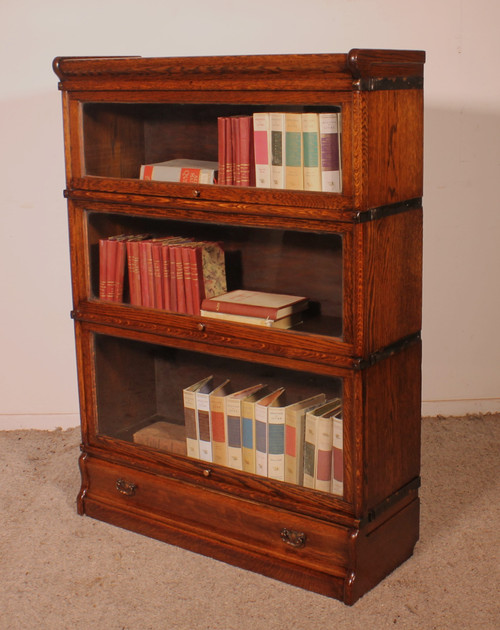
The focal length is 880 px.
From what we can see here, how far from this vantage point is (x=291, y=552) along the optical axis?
2510mm

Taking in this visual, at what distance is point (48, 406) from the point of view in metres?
3.72

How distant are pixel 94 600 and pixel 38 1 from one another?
221 cm

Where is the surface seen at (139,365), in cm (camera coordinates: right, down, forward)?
(-37, 17, 294)

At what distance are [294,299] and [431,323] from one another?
48.8 inches

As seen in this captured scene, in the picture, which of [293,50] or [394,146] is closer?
[394,146]

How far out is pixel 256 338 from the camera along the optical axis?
2.46 m

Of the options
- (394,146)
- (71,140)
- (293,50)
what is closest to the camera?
(394,146)

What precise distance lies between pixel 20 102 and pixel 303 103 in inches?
62.4

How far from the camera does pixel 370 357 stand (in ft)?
7.52

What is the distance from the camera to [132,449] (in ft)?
9.26

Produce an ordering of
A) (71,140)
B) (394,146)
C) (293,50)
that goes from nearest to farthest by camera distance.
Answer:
(394,146), (71,140), (293,50)

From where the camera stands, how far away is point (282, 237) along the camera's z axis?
8.19 feet

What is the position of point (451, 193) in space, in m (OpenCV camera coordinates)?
(0.80, -0.48, 3.49)

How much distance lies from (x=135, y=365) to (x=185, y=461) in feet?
1.36

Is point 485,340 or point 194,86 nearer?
point 194,86

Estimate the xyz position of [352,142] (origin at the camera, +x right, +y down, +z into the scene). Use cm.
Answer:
(25, -42, 216)

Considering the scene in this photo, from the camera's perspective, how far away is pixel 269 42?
333 cm

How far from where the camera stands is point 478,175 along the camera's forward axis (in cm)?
347

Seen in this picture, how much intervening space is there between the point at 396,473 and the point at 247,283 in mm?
730

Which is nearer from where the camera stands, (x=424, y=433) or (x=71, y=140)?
(x=71, y=140)

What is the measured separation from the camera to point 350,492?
2.37m

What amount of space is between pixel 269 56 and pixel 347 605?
4.81 feet
